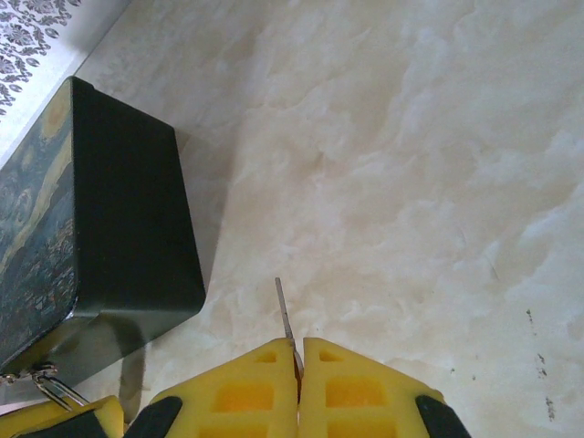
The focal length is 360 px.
- pale marbled bench position in the image: (410, 183)
- depth reading for the spot at pixel (402, 27) (m): 0.196
- true distance the spot at pixel (404, 163) to the spot at pixel (189, 74) (m): 0.228
